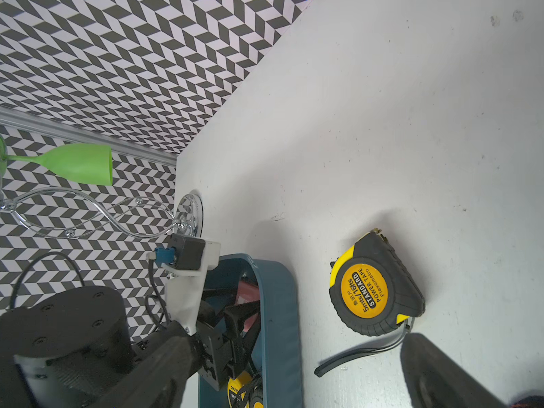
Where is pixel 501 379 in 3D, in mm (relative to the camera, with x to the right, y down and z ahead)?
(151, 108, 144)

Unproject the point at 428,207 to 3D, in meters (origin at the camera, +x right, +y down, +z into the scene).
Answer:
(0.131, 0.003, 0.189)

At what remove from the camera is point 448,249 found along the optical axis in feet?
0.573

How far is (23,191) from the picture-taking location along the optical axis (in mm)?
532

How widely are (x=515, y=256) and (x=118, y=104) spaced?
690mm

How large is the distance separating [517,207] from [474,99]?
8.1 cm

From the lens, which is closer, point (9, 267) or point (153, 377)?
point (153, 377)

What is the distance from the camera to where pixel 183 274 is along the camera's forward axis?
24.2 centimetres

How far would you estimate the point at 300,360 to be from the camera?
0.257 meters

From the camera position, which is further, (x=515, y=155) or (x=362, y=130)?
(x=362, y=130)

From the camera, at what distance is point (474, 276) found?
16.1cm

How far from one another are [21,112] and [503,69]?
84.6 centimetres

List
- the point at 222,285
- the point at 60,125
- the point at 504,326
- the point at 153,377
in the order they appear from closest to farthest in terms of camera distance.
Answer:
1. the point at 153,377
2. the point at 504,326
3. the point at 222,285
4. the point at 60,125

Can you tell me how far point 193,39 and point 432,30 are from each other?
357mm

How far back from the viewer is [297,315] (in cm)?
27.7

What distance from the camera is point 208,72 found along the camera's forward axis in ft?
1.517

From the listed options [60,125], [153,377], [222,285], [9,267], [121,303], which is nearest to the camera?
[153,377]

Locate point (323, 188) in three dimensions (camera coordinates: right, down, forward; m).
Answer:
(0.062, -0.017, 0.272)

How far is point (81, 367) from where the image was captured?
0.157 m

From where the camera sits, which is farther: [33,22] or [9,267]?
[9,267]

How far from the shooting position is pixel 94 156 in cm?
45.6

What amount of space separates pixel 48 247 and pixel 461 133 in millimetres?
805

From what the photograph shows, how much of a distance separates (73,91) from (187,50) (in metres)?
0.284
